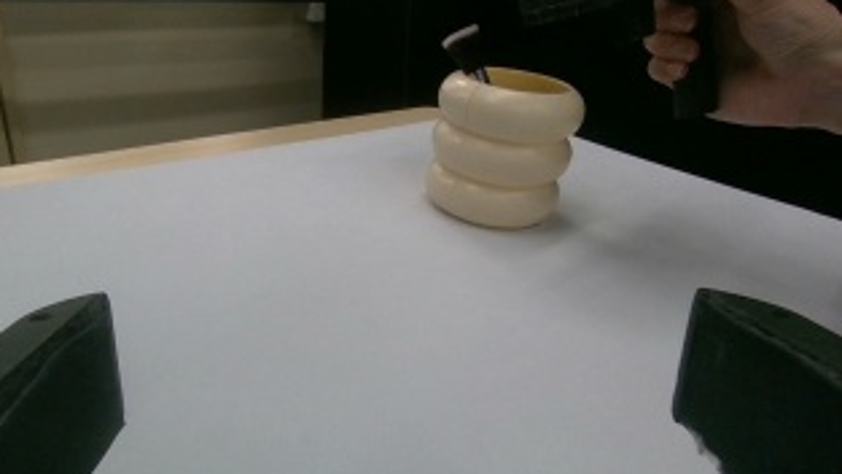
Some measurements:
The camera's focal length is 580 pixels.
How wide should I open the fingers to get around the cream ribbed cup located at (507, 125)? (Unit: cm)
Looks like 9.6cm.
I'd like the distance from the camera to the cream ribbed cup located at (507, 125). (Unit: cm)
Close to 38.5cm.
